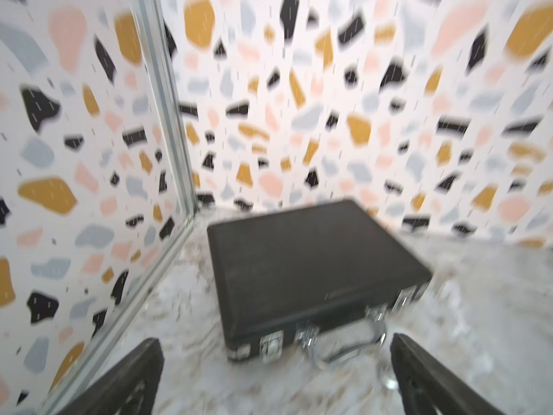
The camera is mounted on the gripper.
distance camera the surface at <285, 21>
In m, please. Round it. 0.38
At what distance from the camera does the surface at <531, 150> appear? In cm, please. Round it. 42
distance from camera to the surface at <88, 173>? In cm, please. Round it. 32
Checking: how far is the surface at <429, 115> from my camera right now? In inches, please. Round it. 17
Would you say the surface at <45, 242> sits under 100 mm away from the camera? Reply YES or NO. NO
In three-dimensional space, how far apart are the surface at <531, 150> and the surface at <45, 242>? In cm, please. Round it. 76
